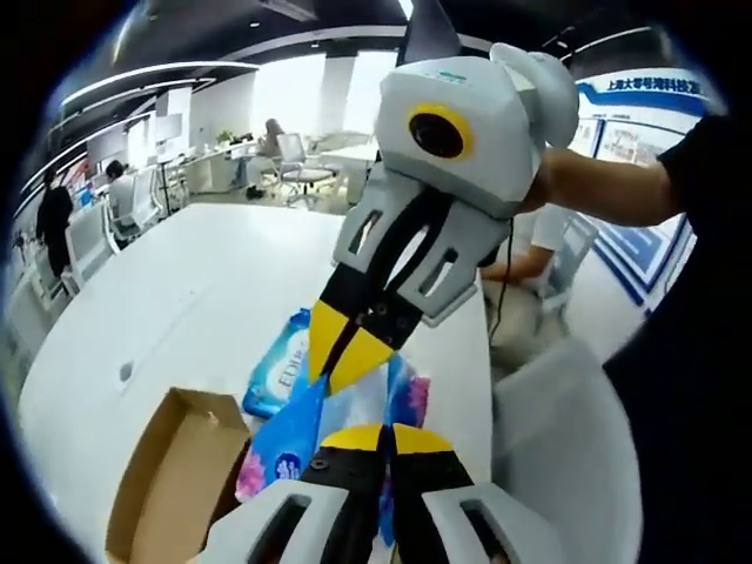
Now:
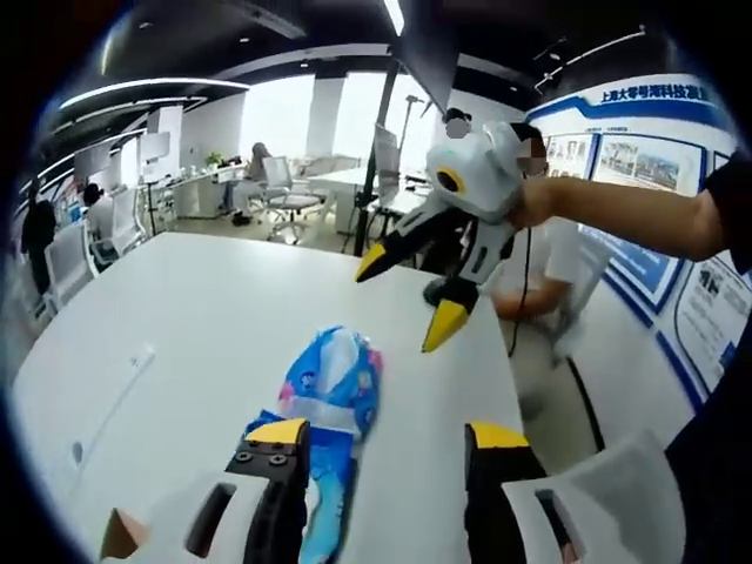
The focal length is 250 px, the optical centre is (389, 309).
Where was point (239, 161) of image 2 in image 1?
[250, 138]
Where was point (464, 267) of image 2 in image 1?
moved
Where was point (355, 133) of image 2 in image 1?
[366, 110]
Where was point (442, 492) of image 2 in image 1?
[422, 374]
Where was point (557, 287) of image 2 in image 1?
[543, 253]
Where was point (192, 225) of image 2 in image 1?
[206, 199]
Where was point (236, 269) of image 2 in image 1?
[269, 229]
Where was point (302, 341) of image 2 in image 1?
[326, 275]
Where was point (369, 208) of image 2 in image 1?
hidden
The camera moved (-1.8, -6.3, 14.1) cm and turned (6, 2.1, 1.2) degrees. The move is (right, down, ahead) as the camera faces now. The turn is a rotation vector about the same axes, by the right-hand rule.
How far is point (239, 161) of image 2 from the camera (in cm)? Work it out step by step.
Match in image 1: (250, 138)
Lens distortion: too large to triangulate
Depth ≈ 303.1 cm
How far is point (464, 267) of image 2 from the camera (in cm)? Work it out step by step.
Match in image 1: it moved, so can't triangulate
Depth ≈ 20.3 cm
